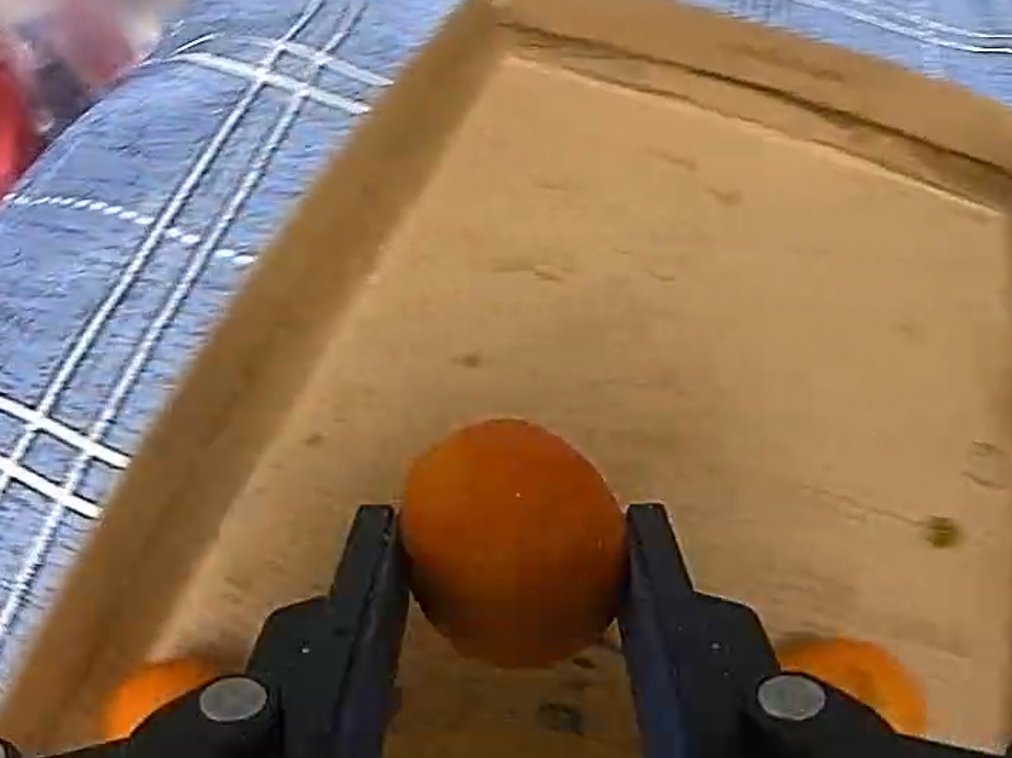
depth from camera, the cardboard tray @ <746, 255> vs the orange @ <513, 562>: farther
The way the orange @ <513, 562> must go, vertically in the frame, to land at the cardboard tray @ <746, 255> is up.
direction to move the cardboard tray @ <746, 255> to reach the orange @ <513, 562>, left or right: left
